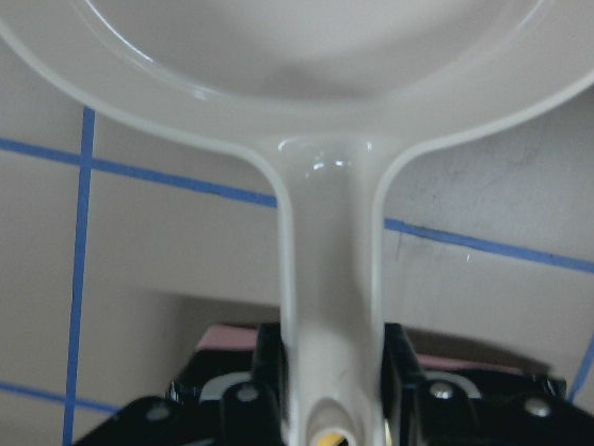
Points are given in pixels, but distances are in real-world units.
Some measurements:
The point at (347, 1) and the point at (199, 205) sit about 27.2 cm from each other.
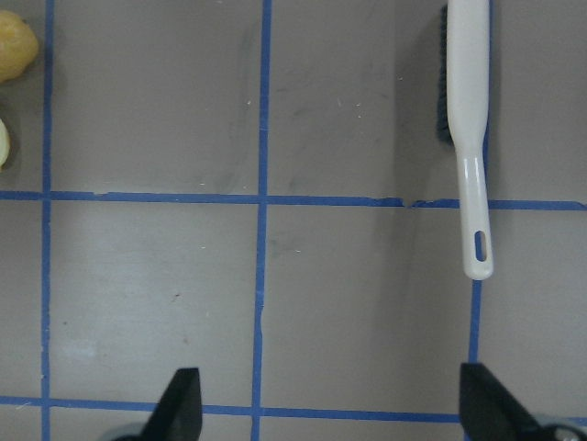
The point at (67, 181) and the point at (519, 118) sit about 50.0 cm from each other.
